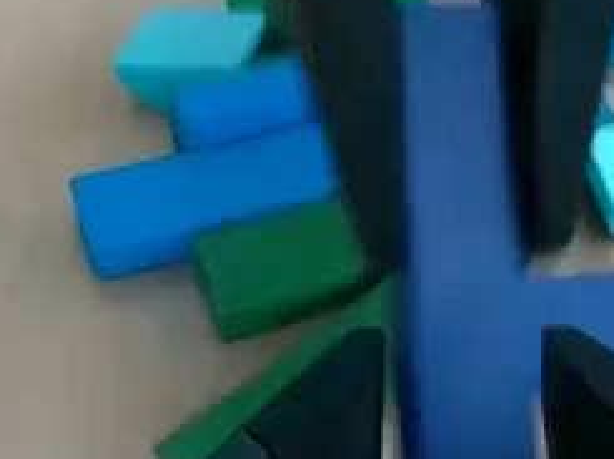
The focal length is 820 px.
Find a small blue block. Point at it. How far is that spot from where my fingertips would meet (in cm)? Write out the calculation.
Where the fingertips would meet: pixel (466, 358), depth: about 10.9 cm
Small blue block: pixel (189, 46), depth: about 22.8 cm
Ahead = object depth - fingertip depth = 22.8 - 10.9 = 11.9 cm
Right of the fingertips: about -6.6 cm
Down from the fingertips: about -6.7 cm
Total distance = sqrt(ahead^2 + right^2 + down^2) = sqrt(11.9^2 + (-6.6)^2 + (-6.7)^2) = 15.2 cm
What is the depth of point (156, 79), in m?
0.225
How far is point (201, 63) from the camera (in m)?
0.224
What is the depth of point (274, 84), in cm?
22.1
